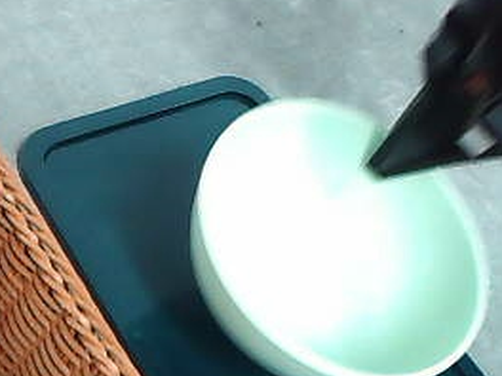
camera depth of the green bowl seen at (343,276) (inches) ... 17.6
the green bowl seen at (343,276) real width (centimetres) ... 14.2
